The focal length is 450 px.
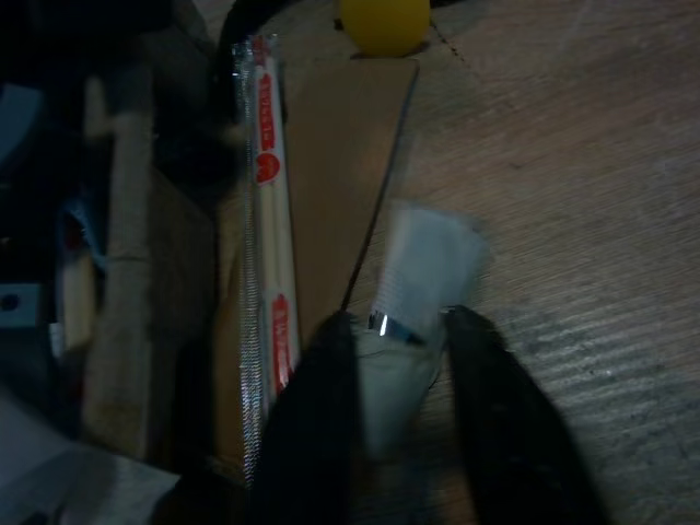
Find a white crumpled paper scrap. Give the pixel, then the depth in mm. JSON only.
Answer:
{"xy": [421, 273], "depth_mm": 121}

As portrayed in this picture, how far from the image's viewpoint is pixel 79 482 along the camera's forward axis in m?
0.071

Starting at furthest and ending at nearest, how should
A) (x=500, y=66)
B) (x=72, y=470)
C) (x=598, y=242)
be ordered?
(x=500, y=66) → (x=598, y=242) → (x=72, y=470)

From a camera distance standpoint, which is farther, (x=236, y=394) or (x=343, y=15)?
(x=343, y=15)

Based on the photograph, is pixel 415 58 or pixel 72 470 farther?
pixel 415 58

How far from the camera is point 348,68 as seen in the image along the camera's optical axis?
6.41 inches

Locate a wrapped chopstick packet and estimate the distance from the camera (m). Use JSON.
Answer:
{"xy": [267, 220], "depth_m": 0.141}

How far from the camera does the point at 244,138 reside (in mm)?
158

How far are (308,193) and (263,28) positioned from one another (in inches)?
3.51

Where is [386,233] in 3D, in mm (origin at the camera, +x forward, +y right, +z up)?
(136, 9, 9)

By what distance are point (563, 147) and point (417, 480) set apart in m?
0.100

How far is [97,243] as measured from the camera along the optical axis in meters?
0.114

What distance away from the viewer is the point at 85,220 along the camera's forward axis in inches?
4.56

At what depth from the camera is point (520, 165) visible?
133 millimetres

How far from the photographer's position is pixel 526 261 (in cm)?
12.1

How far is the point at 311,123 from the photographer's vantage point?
0.157 metres

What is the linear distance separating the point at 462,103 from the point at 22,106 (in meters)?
0.122

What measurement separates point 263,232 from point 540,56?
0.348ft

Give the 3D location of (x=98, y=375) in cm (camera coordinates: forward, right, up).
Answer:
(9.0, -5.2, -2.3)
